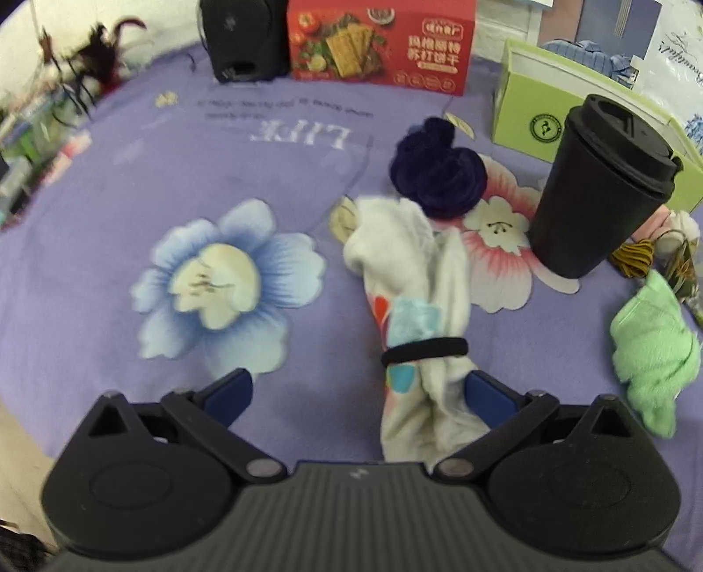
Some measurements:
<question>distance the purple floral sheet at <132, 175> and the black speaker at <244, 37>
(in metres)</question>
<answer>Around 0.239 metres, point to point.</answer>
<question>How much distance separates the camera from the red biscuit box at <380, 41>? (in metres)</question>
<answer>Roughly 0.311 metres from the viewpoint.</answer>
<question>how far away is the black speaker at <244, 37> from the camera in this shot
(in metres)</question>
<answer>Roughly 0.317 metres.</answer>
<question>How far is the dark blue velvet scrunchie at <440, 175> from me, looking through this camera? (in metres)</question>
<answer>The depth is 0.202 metres.</answer>
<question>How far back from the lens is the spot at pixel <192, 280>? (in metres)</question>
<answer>It's about 0.197 metres away.</answer>
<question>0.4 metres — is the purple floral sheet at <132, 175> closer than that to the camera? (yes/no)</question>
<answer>Yes.</answer>
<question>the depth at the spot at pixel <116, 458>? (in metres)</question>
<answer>About 0.050 metres from the camera.</answer>
